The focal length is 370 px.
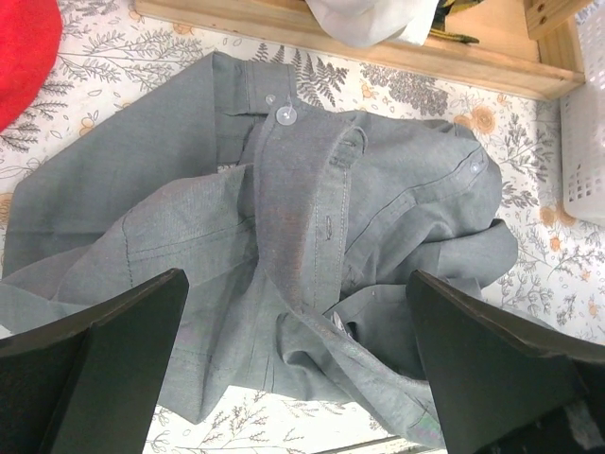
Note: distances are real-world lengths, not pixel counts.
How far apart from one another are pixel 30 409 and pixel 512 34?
67.4 centimetres

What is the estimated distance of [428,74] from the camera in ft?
1.54

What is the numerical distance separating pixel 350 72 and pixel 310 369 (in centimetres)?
33.0

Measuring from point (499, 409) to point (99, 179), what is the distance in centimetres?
33.5

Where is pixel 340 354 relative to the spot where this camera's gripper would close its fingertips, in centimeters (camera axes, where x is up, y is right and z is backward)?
(-5.5, 2.6, -7.2)

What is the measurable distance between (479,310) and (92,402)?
100 mm

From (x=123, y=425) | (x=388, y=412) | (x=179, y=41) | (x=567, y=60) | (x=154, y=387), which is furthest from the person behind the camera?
(x=567, y=60)

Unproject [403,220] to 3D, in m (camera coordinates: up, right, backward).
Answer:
(0.012, 0.101, -0.378)

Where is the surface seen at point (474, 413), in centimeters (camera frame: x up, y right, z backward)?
(-4.7, 4.4, -9.4)

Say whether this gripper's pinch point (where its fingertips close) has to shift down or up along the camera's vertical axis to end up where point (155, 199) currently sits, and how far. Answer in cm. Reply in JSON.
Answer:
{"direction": "up", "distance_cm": 3.8}

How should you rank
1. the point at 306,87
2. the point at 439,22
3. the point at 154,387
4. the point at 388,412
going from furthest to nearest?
the point at 439,22, the point at 306,87, the point at 388,412, the point at 154,387

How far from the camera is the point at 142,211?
213mm

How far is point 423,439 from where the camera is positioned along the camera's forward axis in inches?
10.36

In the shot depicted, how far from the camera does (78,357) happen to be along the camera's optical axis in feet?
0.26

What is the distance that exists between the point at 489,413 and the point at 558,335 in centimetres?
2.4

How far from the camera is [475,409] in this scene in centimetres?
9.4

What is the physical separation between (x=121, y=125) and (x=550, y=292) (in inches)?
21.35

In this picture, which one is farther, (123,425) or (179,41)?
(179,41)

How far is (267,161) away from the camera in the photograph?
206mm

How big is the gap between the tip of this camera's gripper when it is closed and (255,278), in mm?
97

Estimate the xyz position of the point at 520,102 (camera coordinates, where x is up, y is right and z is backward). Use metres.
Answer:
(0.187, 0.312, -0.525)

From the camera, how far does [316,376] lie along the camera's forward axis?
0.33 meters

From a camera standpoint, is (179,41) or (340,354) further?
(179,41)

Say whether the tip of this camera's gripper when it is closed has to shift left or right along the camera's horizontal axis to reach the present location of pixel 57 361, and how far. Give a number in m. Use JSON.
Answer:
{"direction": "left", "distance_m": 0.045}

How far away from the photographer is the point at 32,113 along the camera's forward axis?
308mm

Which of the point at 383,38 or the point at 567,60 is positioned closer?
the point at 383,38

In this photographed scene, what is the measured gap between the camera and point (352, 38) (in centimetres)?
31.5
